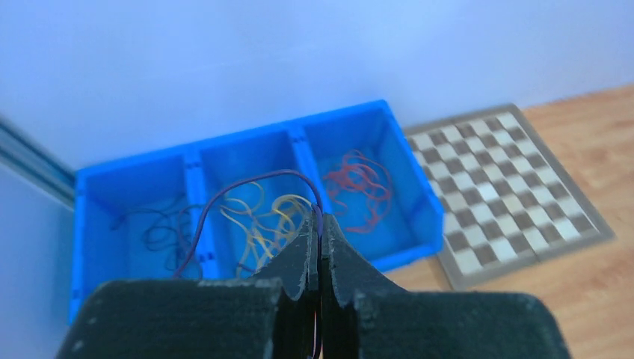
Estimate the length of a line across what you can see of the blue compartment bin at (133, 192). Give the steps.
True size: about 13.8 cm
Edges: (74, 233), (177, 238)
Apparent size = sqrt((177 - 74)^2 + (238 - 233)^2) = 103 px
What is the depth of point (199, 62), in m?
0.36
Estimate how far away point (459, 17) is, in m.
0.42
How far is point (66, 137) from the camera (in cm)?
39.5
